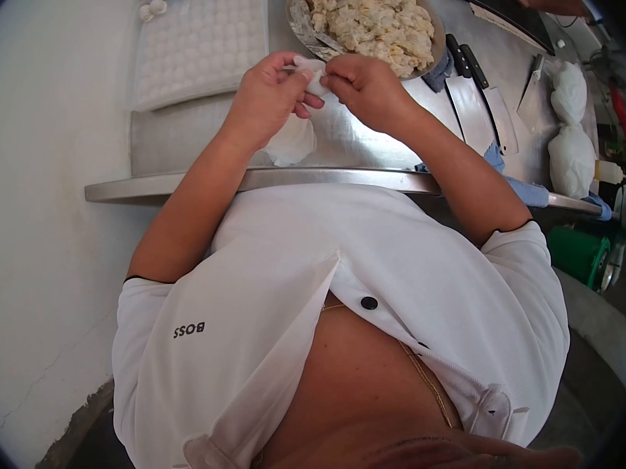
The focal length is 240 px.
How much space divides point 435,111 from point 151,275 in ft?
1.879

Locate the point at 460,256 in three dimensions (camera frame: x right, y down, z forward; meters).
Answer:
(0.132, 0.020, 0.186)

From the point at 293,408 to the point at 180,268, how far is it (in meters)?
0.195

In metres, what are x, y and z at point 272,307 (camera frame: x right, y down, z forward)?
(-0.027, 0.050, 0.158)

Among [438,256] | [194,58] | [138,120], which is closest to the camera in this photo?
[438,256]

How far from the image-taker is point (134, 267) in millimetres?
240

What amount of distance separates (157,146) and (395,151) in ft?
1.621

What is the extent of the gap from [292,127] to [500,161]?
50.0 centimetres

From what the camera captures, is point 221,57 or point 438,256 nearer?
point 438,256

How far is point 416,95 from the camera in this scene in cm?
39.8

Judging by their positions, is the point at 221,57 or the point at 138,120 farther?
the point at 138,120

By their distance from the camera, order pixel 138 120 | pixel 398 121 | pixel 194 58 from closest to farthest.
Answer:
pixel 398 121, pixel 194 58, pixel 138 120

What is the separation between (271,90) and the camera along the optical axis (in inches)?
8.05

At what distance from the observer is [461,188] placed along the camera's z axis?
24.1 centimetres

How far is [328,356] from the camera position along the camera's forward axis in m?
0.138

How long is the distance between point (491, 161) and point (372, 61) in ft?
1.432

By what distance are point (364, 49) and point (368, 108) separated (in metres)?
0.187

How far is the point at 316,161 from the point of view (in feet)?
1.420

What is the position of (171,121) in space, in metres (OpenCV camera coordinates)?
(-0.290, -0.233, 0.395)

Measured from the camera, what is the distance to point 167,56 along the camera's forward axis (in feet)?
1.053

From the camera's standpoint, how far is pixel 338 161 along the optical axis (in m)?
0.436

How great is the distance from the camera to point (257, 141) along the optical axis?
23.2cm
